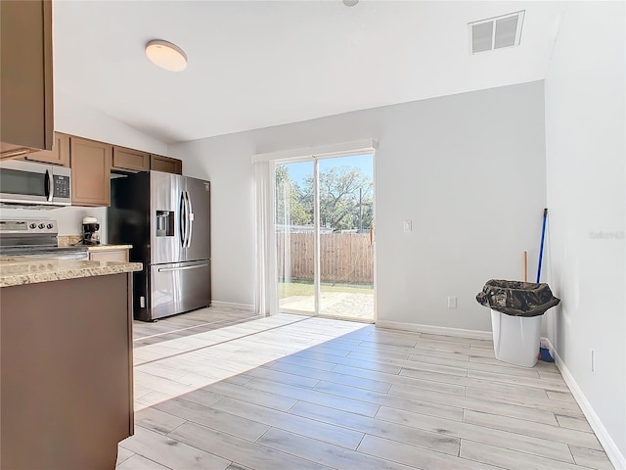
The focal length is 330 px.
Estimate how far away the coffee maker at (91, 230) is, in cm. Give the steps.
Endpoints: (90, 216), (90, 245)
Real span ≈ 36.1 cm
Apparent span = 245 - 216 = 29 px
Distance from the camera = focal length · real span / apparent span = 330 · 36.1 / 29 = 410.8 cm
